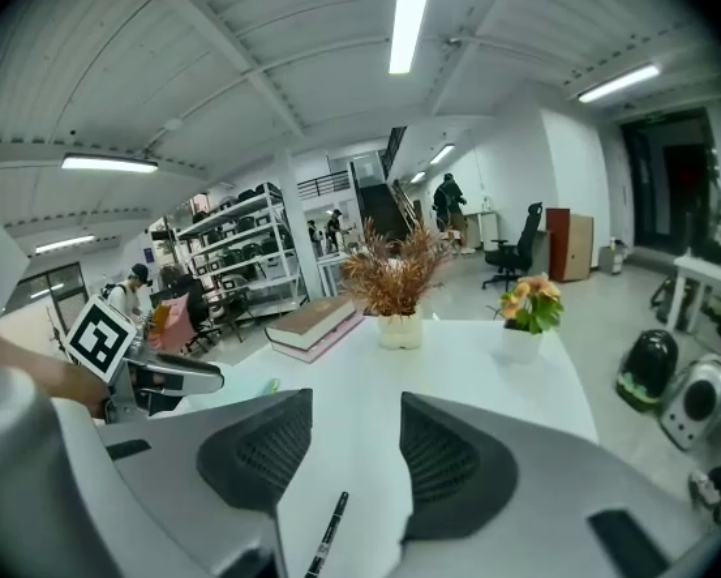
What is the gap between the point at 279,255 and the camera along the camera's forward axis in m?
2.606

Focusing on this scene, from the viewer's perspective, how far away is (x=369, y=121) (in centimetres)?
248.9

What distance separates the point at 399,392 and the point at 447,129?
465.0cm

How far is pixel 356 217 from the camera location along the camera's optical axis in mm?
4606

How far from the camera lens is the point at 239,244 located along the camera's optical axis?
9.570ft

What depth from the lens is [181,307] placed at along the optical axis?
198.0cm

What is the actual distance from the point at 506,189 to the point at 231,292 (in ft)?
15.384

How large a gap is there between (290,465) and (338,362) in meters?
0.334

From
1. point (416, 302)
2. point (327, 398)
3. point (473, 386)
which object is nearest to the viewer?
point (473, 386)

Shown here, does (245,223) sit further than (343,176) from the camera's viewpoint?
No

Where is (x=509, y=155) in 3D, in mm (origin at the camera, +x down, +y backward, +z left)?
(-2091, -2358, -2312)

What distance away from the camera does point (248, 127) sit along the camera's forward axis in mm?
2023

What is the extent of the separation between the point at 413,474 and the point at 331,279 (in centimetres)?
296.6

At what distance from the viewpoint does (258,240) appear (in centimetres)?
288.9

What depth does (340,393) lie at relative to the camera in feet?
1.037

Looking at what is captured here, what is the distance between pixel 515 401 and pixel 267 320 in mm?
3213

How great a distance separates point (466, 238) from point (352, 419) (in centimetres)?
387.7

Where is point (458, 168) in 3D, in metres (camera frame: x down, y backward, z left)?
(-2.666, -3.800, -2.164)

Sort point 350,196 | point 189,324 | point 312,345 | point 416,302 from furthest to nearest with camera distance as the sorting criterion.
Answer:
point 350,196 > point 189,324 > point 312,345 > point 416,302

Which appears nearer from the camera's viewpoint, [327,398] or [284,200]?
[327,398]

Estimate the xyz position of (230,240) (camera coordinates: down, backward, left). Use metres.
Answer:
(-0.748, -2.606, 1.948)

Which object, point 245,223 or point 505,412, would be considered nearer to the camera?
point 505,412

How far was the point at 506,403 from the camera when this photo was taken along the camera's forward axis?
0.712ft
